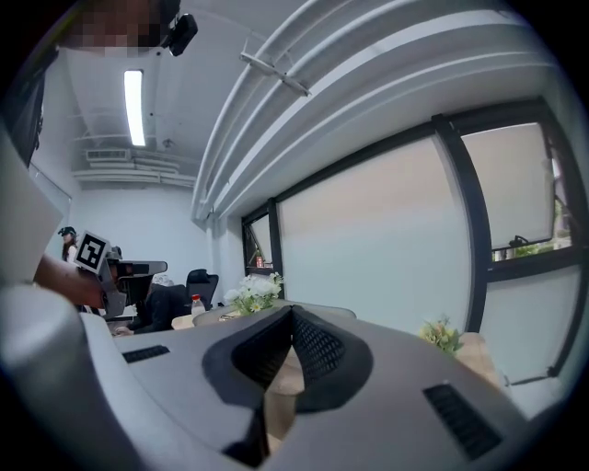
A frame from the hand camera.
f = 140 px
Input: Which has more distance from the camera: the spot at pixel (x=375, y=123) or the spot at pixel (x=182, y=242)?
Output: the spot at pixel (x=182, y=242)
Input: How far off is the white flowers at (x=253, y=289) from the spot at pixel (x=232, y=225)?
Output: 76.7 inches
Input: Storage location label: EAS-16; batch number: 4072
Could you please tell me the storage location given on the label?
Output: EAS-16
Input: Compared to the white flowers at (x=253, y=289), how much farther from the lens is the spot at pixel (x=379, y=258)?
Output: 17.9 inches
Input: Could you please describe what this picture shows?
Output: A fisheye view from a gripper shows a grey device with dark textured jaws in the foreground, in a white room with flowers, frosted windows, ceiling pipes and people in the background.
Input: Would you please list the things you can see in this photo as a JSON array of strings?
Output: ["grey gripper with dark textured jaws", "flowers", "windows with pale panes and dark frames", "ceiling pipes", "ceiling light", "black-and-white square marker", "bottle with a red cap", "dark office chair", "people"]
